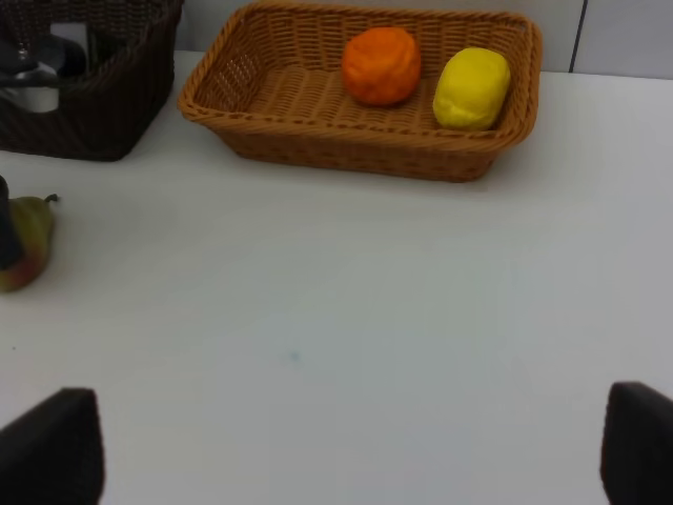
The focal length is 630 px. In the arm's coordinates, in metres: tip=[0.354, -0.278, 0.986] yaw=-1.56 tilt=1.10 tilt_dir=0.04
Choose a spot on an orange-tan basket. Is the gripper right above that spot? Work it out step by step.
Orange-tan basket: pixel (358, 153)
Where the gripper would land: below the image
Offset right in the image ≈ 0.004 m
Offset up in the image ≈ 0.358 m
Image right, in the arm's axes = (cos(yaw), sin(yaw)) = (cos(-1.56), sin(-1.56)) = (0.011, -1.000)
Image up, in the arm's axes = (-sin(yaw), cos(yaw)) = (1.000, 0.011)
Move = offset right × image right + offset up × image up = 0.004 × (0.011, -1.000) + 0.358 × (1.000, 0.011) = (0.358, 0.000) m
New position = tip + move = (0.354, -0.278) + (0.358, 0.000) = (0.712, -0.278) m
Distance to move = √(0.358² + 0.000²) = 0.358 m
Lined up (within 0.02 m)? 0.358 ≥ 0.02, so no
